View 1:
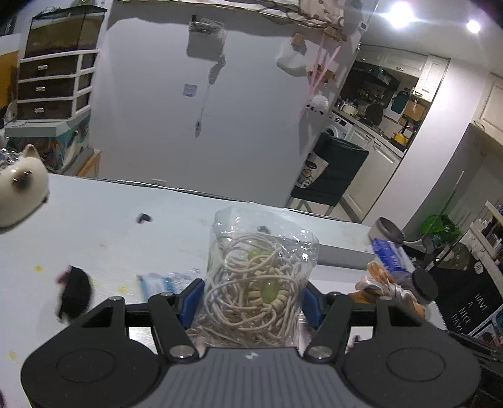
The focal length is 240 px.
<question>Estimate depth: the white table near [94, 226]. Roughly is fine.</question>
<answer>Close to 0.37 m.</answer>
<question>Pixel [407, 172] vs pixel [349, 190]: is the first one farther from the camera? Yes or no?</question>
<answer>no</answer>
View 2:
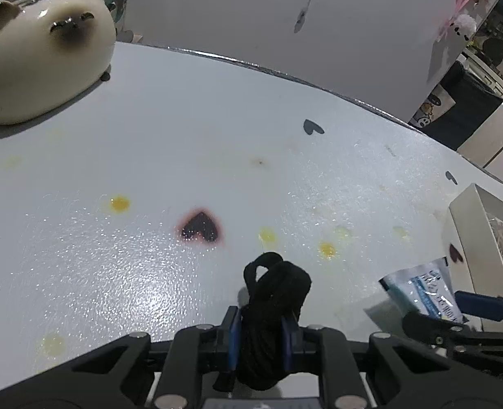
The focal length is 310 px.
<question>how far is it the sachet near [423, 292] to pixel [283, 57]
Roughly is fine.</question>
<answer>roughly 0.95 m</answer>
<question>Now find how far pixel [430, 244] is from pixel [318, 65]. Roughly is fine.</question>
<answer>roughly 0.87 m</answer>
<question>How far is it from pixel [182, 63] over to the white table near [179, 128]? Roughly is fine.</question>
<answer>It comes to 0.14 m.</answer>
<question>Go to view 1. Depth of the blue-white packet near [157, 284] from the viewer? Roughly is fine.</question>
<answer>About 0.33 m from the camera.</answer>
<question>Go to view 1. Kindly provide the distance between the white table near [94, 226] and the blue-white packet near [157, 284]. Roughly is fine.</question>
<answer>0.18 m</answer>
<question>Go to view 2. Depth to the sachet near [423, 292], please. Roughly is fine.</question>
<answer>About 0.20 m from the camera.</answer>
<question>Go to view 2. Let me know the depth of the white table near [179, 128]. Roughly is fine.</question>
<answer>0.27 m or so.</answer>
